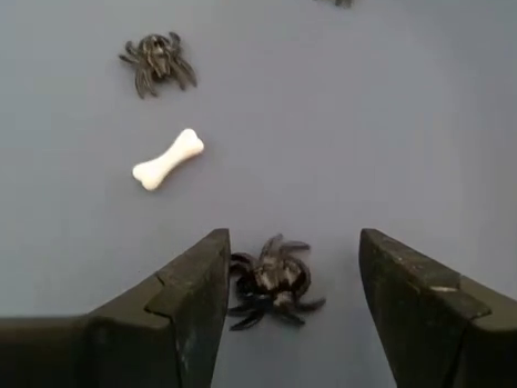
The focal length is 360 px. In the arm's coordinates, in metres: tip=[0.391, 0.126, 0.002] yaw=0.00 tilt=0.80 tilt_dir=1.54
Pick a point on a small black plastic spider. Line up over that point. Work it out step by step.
Small black plastic spider: pixel (273, 282)
Spot straight below the gripper: (295, 253)
Offset right in the image ≈ -0.007 m
Offset up in the image ≈ -0.009 m
Image right, in the arm's axes = (cos(yaw), sin(yaw)) = (cos(0.00), sin(0.00)) = (1.000, 0.000)
Image up, in the arm's axes = (-sin(yaw), cos(yaw)) = (0.000, 1.000)
Move = offset right * image right + offset up * image up = -0.007 * (1.000, 0.000) + (-0.009) * (0.000, 1.000) = (-0.007, -0.009) m
Goal = tip + move = (0.391, 0.126) + (-0.007, -0.009) = (0.384, 0.117) m
Length of the move = sqrt((-0.007)^2 + (-0.009)^2) = 0.011 m
Lined up already (within 0.02 m)? 0.011 < 0.02, so yes
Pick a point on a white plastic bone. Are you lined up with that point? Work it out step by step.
White plastic bone: pixel (168, 160)
Spot straight below the gripper: (295, 253)
Offset right in the image ≈ -0.042 m
Offset up in the image ≈ 0.030 m
Image right, in the arm's axes = (cos(yaw), sin(yaw)) = (cos(0.00), sin(0.00)) = (1.000, 0.000)
Image up, in the arm's axes = (-sin(yaw), cos(yaw)) = (0.000, 1.000)
Move = offset right * image right + offset up * image up = -0.042 * (1.000, 0.000) + 0.030 * (0.000, 1.000) = (-0.042, 0.030) m
Goal = tip + move = (0.391, 0.126) + (-0.042, 0.030) = (0.349, 0.156) m
Length of the move = sqrt((-0.042)^2 + 0.030^2) = 0.052 m
Lined up (within 0.02 m)? 0.052 >= 0.02, so no
